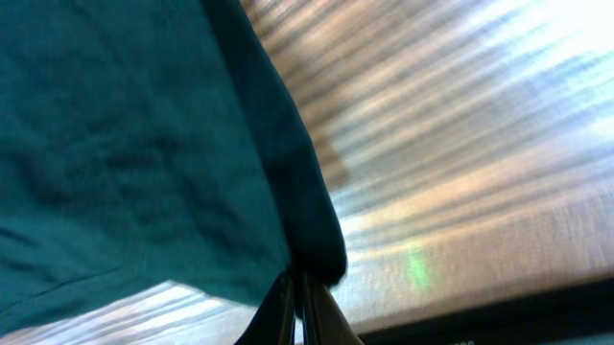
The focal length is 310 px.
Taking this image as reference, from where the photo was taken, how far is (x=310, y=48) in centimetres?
8.7

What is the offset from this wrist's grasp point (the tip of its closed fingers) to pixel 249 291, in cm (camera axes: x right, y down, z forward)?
(-3.0, 3.1, 7.6)

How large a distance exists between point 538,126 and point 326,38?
7.8cm

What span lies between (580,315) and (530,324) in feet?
0.078

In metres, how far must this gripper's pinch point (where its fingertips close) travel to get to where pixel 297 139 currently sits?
0.048

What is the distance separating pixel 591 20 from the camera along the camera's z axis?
0.081m

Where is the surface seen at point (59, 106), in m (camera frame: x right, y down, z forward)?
(-0.084, -0.022, 0.106)

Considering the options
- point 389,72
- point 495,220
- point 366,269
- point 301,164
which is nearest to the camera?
point 389,72

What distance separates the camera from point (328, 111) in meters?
0.101

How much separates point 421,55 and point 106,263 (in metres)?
0.183

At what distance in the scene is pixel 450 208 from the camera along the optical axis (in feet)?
0.436

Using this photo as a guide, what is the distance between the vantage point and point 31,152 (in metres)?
0.121

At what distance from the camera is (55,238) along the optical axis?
0.154 meters

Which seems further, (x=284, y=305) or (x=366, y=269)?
(x=366, y=269)

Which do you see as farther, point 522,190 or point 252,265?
point 252,265

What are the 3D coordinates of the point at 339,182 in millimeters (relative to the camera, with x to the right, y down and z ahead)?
(14, 4, 123)

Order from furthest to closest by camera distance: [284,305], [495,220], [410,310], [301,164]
[410,310] > [495,220] > [301,164] > [284,305]

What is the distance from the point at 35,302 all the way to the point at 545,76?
0.297m

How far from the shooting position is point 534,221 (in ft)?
0.452

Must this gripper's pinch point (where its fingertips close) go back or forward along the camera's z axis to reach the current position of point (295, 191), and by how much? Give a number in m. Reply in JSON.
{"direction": "forward", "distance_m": 0.026}

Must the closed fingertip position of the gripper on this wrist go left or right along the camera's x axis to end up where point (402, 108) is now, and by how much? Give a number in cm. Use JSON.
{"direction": "right", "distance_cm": 3.2}

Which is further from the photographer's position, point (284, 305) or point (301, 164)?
point (301, 164)

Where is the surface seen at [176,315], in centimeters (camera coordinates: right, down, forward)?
(-9.0, 10.1, 21.6)

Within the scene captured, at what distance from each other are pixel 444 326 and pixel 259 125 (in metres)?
0.189

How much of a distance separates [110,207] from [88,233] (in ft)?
0.082

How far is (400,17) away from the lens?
0.266ft

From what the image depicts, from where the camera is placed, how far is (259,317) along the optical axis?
0.064 m
